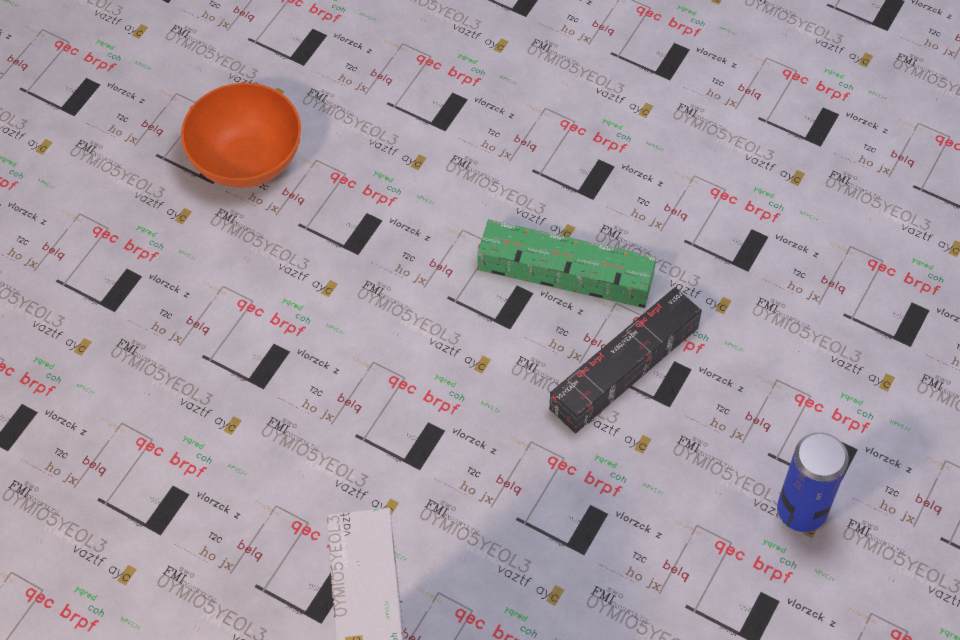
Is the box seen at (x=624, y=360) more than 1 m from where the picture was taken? yes
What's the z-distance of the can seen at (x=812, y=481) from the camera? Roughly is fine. 1.8 m
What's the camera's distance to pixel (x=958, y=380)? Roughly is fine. 2.0 m
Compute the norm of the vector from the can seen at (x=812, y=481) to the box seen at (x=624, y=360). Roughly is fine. 0.3 m
